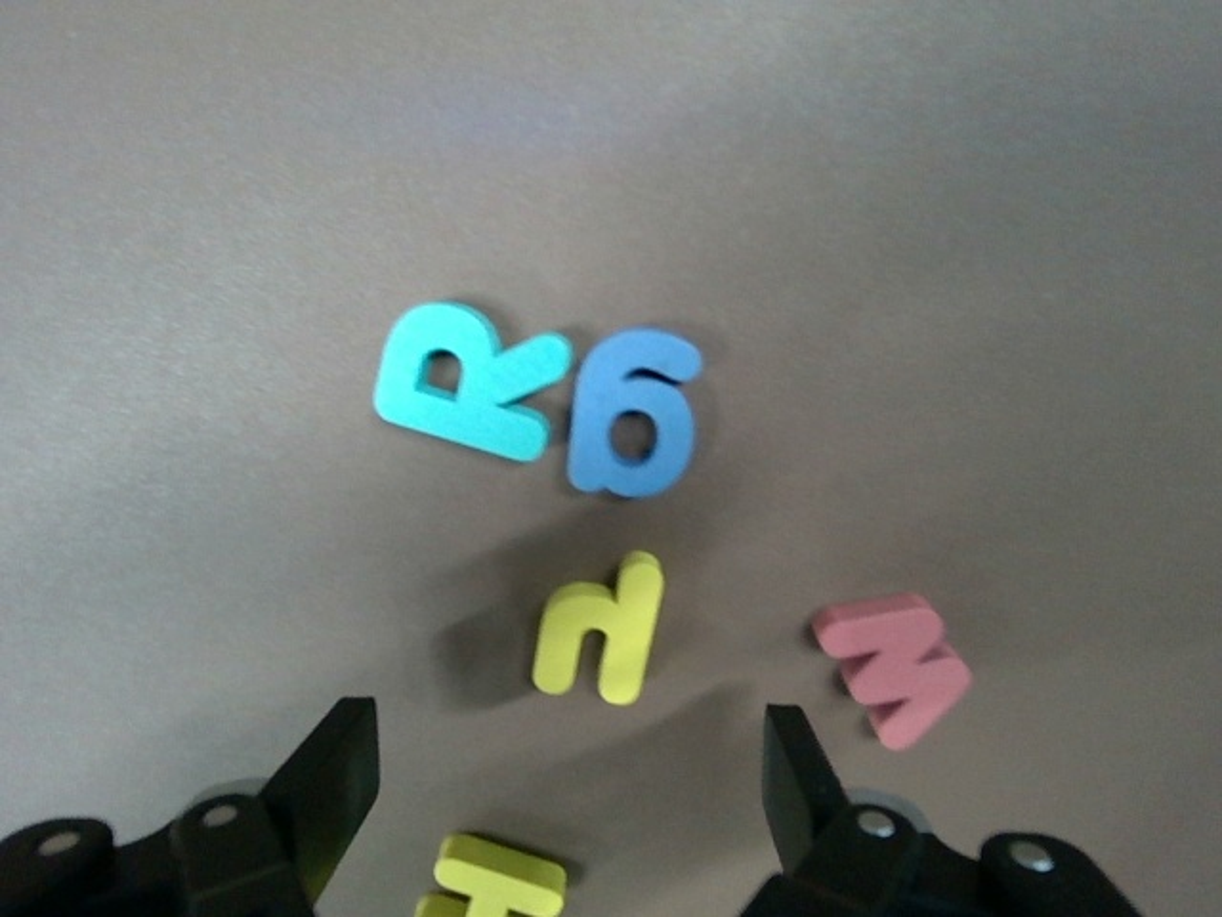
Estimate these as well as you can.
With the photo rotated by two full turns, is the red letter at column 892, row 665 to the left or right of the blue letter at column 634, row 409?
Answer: right
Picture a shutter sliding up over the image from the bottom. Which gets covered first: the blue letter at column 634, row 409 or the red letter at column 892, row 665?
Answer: the red letter
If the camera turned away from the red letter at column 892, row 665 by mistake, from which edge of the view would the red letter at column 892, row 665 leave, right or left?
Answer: right
